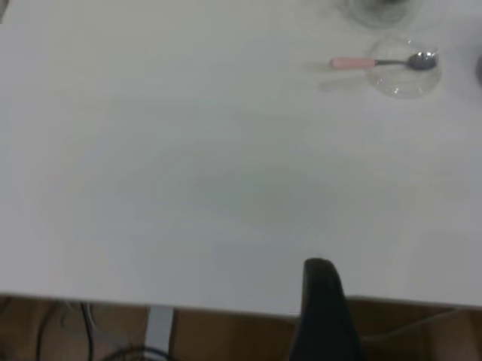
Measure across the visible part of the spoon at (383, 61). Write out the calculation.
Real size ≈ 12.9 cm
Edge pixels: (330, 61), (437, 61)
Size in the image = 437 - 330 = 107 px
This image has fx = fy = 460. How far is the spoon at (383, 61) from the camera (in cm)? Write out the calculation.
Distance = focal length × real size / size in the image = 460 × 12.9 / 107 = 55.5 cm
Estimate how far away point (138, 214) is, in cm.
48.9
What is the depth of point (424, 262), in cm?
46.8
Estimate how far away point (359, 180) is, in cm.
50.5
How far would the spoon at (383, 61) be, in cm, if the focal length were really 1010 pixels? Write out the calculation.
Distance = focal length × real size / size in the image = 1010 × 12.9 / 107 = 121.8 cm
